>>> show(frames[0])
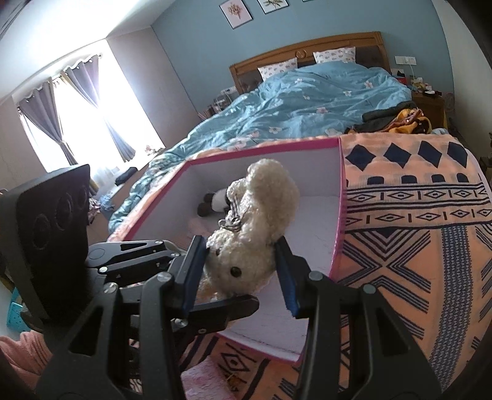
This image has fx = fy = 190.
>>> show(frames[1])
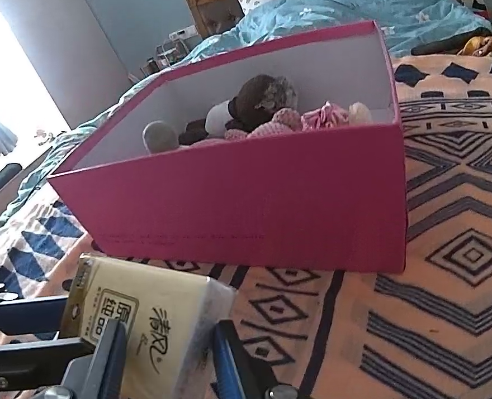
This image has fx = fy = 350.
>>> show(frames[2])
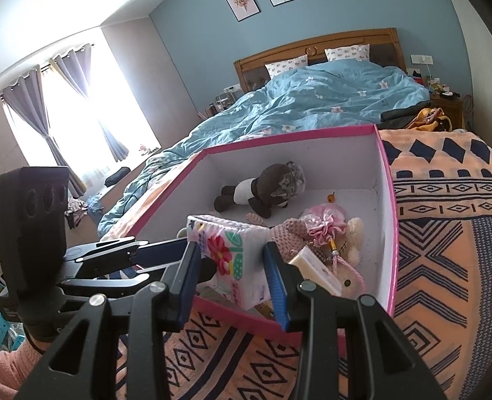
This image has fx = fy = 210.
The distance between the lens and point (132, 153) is 225 centimetres.
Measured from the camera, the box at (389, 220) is 13 centimetres away.
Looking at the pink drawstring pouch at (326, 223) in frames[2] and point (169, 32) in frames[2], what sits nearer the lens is the pink drawstring pouch at (326, 223) in frames[2].
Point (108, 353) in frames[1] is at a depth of 9 centimetres.
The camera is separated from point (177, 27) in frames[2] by 186 centimetres.
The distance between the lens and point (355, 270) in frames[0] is 18 centimetres.
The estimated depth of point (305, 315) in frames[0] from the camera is 6 centimetres.
